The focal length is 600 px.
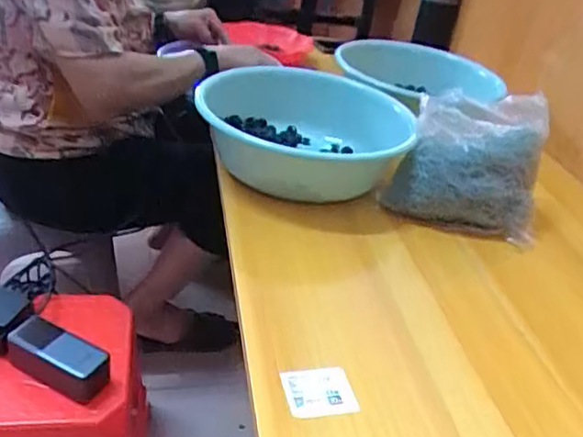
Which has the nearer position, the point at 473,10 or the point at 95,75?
the point at 95,75

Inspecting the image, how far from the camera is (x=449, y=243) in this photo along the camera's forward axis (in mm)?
783

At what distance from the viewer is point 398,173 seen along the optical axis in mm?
809

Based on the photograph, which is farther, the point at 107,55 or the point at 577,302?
the point at 577,302

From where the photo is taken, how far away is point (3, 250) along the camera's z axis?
953 mm

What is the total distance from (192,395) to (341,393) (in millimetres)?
658

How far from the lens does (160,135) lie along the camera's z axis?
963mm

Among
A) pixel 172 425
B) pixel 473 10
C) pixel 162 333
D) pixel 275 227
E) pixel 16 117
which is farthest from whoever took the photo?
pixel 473 10

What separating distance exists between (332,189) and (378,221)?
73 millimetres

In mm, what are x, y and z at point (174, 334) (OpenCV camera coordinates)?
(-238, 237, 1212)

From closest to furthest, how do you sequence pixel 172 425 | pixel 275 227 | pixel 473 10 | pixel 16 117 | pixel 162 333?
pixel 275 227 → pixel 16 117 → pixel 172 425 → pixel 162 333 → pixel 473 10

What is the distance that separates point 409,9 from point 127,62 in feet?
5.684

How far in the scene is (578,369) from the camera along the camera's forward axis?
912 mm

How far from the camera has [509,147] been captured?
0.778 m

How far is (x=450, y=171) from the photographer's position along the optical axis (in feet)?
2.512

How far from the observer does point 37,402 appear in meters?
0.723

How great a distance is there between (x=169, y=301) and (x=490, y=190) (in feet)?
2.291

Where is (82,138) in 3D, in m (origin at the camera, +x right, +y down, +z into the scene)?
(-0.308, -0.118, 0.871)

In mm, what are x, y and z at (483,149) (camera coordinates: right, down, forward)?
(245, -89, 769)

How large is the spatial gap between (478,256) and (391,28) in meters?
1.765

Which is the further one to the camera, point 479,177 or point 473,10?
point 473,10

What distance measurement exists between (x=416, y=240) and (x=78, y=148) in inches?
20.18

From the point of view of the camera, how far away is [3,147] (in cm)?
87.0
